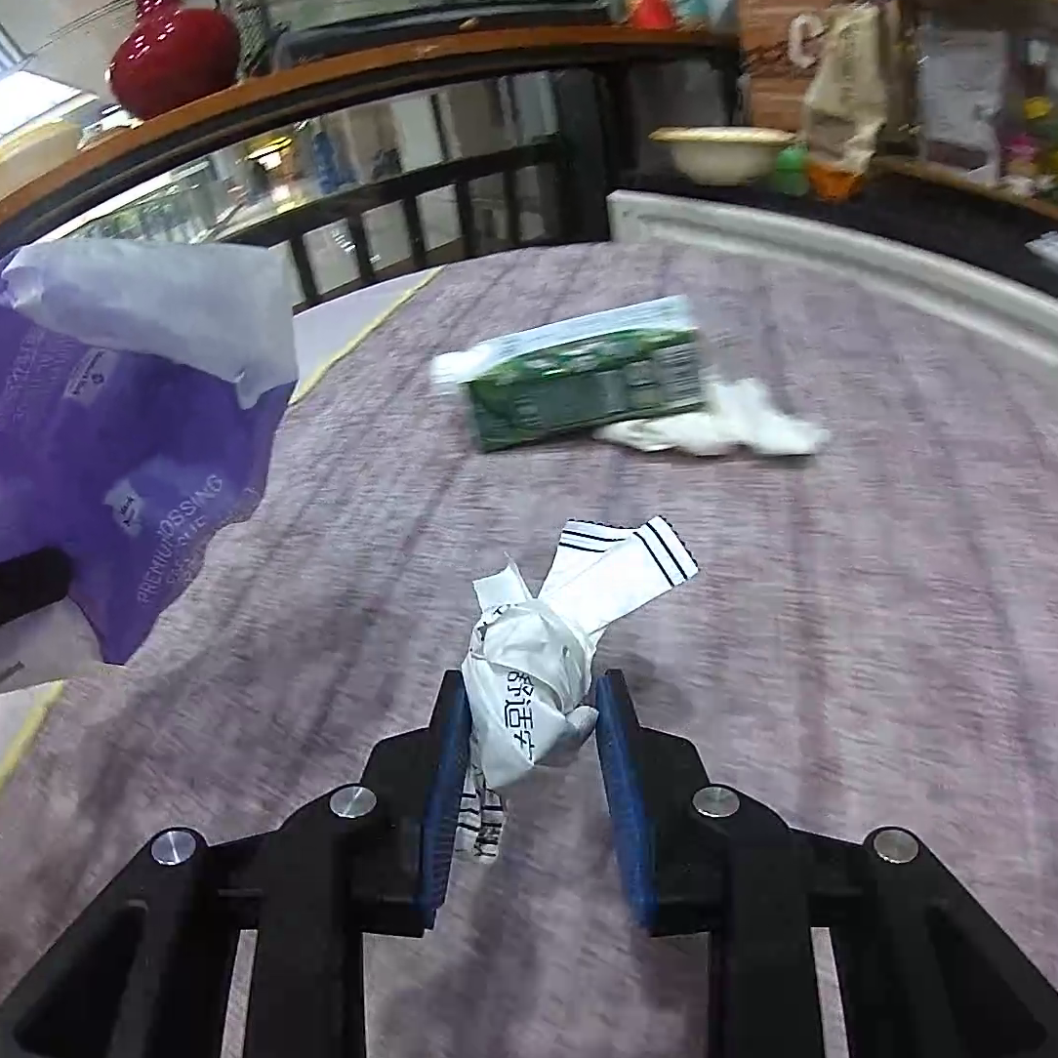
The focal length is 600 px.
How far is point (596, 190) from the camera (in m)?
1.268
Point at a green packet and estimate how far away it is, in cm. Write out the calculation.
Position in the image: (623, 362)
Edge pixels: (468, 399), (699, 349)
Span in the image = √((699 - 468)² + (399 - 349)²) = 236 px
Real span ≈ 11.2 cm
Distance = focal length × real span / span in the image = 600 × 11.2 / 236 = 28.5 cm
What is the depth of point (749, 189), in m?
0.636
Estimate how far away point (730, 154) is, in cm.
62.3
